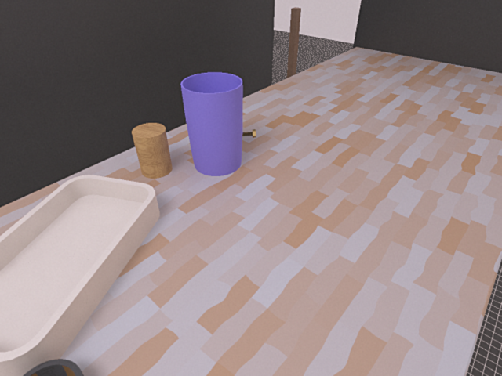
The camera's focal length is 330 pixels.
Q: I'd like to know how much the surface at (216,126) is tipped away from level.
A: 89 deg
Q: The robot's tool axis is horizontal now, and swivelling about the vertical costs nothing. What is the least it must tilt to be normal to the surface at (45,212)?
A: 0 deg
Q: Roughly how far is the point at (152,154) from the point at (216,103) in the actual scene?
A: 12 cm
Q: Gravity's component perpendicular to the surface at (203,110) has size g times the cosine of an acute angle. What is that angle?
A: 89 deg
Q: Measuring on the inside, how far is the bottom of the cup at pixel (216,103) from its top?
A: 13 cm
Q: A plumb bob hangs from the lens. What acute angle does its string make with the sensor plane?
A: 37 deg
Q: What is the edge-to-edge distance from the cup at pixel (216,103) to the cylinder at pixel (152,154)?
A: 3 cm
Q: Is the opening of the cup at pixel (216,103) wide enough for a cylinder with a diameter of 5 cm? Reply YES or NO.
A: YES
